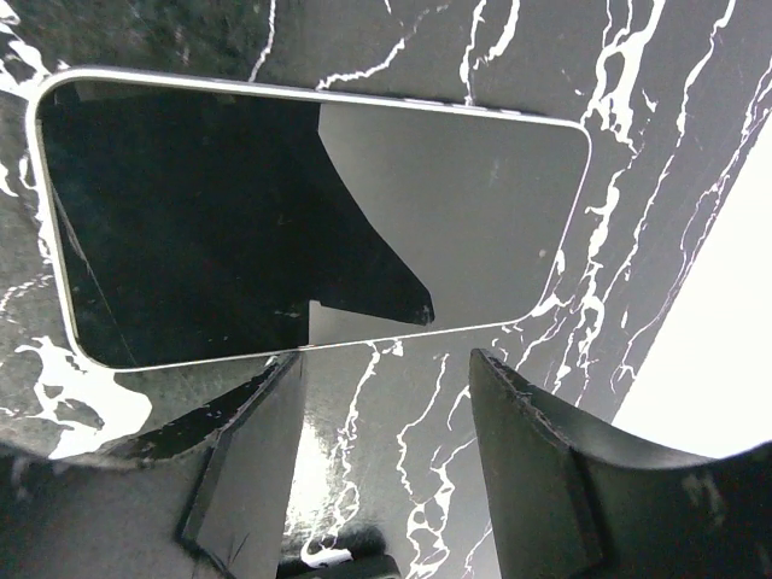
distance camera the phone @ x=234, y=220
Approx. 117 mm
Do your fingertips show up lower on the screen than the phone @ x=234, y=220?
Yes
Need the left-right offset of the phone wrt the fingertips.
37 mm left
